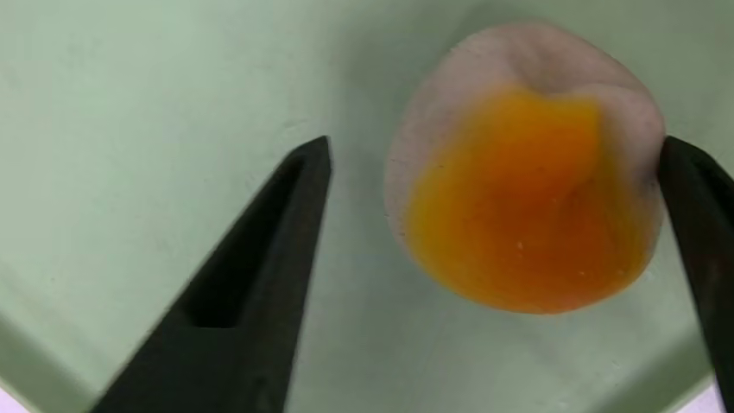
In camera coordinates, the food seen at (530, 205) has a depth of 100 mm.
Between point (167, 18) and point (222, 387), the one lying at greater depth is point (167, 18).
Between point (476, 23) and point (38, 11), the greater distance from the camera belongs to point (38, 11).
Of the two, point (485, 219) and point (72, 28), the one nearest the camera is point (485, 219).
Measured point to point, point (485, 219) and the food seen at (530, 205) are 9 mm apart.
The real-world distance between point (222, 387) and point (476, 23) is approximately 102 mm.
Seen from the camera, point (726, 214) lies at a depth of 88 mm.
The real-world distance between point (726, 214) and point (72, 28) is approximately 166 mm.
